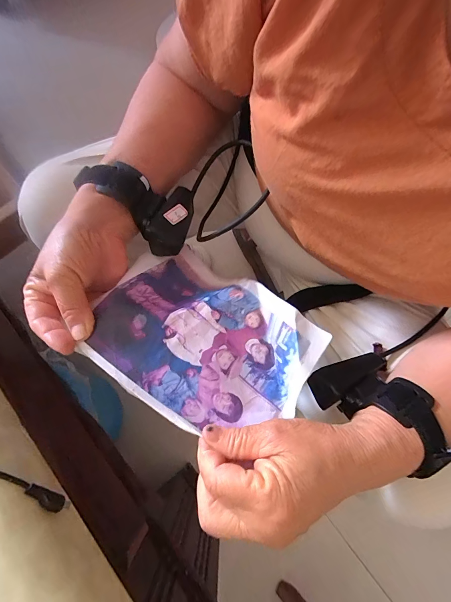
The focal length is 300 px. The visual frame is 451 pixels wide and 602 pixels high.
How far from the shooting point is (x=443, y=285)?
0.225 m

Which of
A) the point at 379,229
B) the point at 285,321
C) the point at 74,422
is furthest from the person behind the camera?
the point at 74,422

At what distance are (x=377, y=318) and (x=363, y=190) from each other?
7.14 inches

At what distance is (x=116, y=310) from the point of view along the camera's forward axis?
0.247 m

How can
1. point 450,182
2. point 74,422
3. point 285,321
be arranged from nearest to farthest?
1. point 450,182
2. point 285,321
3. point 74,422

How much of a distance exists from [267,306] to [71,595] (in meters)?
0.247

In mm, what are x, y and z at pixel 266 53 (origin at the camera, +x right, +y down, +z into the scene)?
(25, -153, 186)

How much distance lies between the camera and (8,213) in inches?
15.46

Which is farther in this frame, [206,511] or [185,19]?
[185,19]

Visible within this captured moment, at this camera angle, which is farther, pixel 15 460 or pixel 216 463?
pixel 15 460

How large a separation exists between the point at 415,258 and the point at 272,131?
0.456 feet

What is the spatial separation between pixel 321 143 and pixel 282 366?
6.64 inches

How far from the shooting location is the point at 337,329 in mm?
361

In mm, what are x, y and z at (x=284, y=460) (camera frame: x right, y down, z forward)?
(37, 98, 185)

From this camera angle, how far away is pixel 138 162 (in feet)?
0.935

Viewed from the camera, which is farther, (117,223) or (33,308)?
(117,223)

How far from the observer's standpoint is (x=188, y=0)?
216mm

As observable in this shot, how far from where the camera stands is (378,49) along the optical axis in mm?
157

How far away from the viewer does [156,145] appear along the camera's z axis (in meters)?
0.287

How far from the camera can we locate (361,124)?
182 mm

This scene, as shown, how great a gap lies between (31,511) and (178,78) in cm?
38.1

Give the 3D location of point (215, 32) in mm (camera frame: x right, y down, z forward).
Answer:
(-7, -195, 219)

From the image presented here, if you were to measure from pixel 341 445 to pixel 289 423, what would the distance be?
35mm
